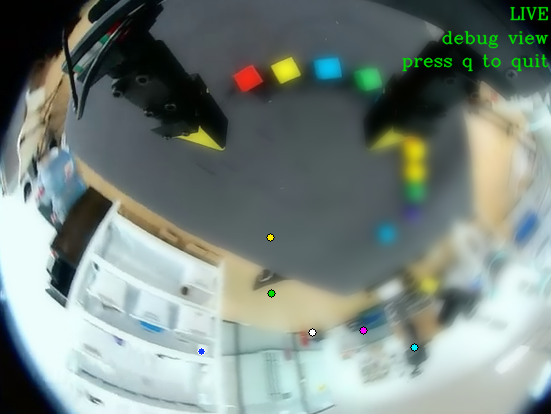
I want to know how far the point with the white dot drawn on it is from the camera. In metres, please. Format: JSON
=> {"answer_m": 3.96}
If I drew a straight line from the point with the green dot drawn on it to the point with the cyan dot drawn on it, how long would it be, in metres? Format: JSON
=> {"answer_m": 2.06}
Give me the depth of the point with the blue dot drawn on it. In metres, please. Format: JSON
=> {"answer_m": 1.32}
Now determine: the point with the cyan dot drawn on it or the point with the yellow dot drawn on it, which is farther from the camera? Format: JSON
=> {"answer": "point with the cyan dot drawn on it"}
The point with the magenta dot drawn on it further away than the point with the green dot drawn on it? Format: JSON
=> {"answer": true}
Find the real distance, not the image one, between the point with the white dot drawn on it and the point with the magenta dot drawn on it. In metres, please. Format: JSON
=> {"answer_m": 1.30}
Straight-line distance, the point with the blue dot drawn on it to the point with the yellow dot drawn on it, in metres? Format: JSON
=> {"answer_m": 1.70}
